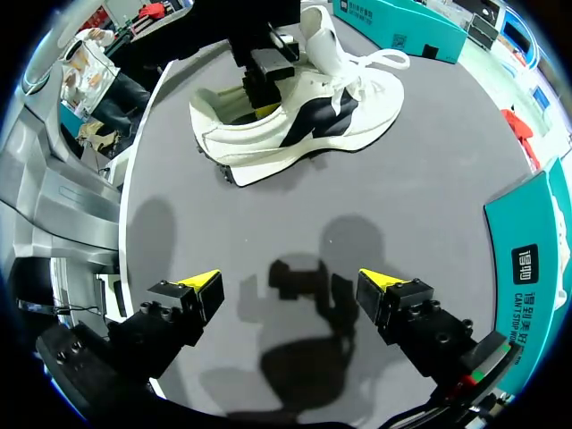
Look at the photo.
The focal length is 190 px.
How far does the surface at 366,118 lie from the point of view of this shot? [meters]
0.194 meters.
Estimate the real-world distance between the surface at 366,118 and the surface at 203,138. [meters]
0.185 meters.
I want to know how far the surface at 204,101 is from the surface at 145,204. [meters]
0.229 meters.
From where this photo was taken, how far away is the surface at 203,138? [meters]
0.171 meters.
